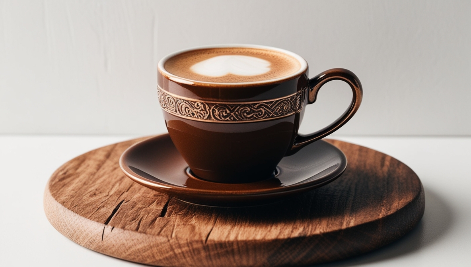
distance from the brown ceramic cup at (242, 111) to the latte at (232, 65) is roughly 0.047 m
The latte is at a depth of 0.508 m.
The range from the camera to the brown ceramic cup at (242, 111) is 0.471 m.
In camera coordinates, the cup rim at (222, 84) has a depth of 0.465 m.
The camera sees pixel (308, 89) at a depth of 0.505 m.
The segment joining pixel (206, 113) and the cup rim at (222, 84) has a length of 0.021 m.
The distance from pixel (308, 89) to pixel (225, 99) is 0.064 m.
